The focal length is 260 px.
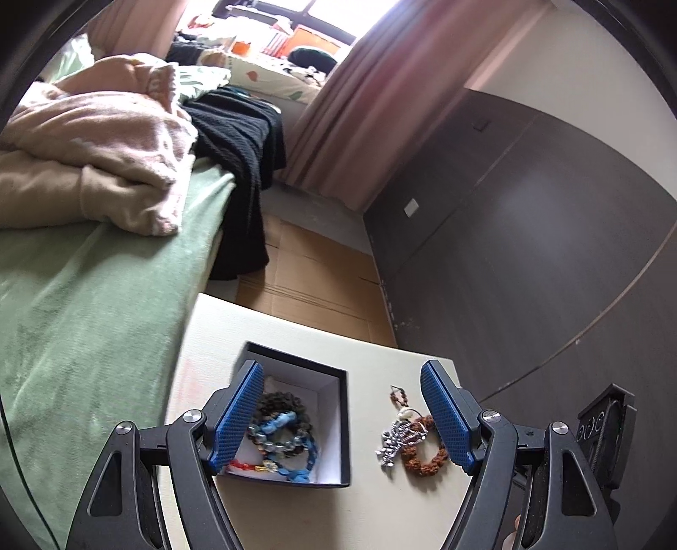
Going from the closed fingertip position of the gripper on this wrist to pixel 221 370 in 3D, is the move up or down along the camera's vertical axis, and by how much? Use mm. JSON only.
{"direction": "down", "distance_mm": 42}

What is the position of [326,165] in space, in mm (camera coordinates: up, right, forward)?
(764, -85, 1410)

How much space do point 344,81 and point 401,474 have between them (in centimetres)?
152.8

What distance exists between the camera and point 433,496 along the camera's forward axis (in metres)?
0.25

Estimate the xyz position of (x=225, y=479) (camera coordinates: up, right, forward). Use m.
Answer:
(-0.161, -0.100, 0.167)

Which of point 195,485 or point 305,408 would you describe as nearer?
point 195,485

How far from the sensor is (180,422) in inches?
2.60

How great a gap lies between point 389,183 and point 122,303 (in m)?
1.63

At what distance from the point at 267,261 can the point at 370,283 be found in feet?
1.90

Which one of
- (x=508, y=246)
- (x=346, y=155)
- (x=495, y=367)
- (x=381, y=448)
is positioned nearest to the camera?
(x=381, y=448)

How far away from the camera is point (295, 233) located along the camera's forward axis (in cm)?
125.7

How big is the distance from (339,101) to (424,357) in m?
1.32

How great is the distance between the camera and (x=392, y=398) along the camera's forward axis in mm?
330

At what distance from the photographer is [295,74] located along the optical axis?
1.08 metres

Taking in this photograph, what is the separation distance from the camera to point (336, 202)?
1.70m

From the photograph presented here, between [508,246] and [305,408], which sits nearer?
[305,408]

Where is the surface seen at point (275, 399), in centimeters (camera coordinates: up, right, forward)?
(-10.2, -6.3, 23.2)

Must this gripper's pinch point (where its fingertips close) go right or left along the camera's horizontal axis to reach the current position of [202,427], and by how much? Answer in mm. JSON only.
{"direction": "left", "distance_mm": 45}

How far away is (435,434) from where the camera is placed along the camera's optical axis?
32.2cm

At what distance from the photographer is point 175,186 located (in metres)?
0.33

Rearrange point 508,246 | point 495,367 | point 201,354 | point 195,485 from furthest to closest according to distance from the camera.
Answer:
point 508,246 → point 495,367 → point 201,354 → point 195,485

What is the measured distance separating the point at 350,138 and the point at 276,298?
1018 mm

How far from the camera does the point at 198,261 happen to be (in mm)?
328

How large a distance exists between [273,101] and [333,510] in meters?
1.66

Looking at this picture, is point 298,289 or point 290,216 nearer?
point 298,289

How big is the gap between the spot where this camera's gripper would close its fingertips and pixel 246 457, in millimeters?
151

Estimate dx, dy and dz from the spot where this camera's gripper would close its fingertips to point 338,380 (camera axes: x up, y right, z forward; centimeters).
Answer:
(-5.1, -0.2, 11.9)
